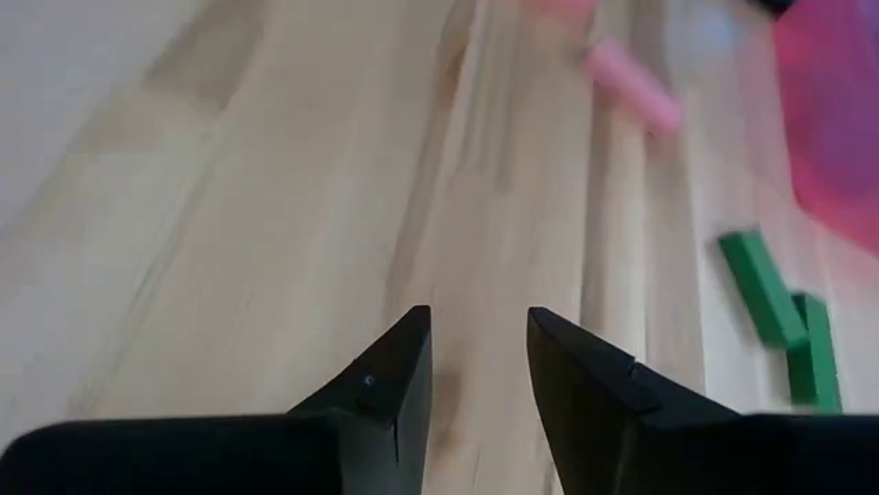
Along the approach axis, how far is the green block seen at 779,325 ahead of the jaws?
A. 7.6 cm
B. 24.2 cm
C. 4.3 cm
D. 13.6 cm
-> D
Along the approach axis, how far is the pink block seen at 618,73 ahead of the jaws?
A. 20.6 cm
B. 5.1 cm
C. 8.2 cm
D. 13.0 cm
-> A
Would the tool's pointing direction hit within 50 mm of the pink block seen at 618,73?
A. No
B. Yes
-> A
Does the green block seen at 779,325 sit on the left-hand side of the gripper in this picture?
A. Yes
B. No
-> B
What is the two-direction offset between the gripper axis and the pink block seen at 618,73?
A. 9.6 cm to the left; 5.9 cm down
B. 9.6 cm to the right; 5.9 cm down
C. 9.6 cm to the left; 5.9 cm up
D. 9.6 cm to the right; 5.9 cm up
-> D
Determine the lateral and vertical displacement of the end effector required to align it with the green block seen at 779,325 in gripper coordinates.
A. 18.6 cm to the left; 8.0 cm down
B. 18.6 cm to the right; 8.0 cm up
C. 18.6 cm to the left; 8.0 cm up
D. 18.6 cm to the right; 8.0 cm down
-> D
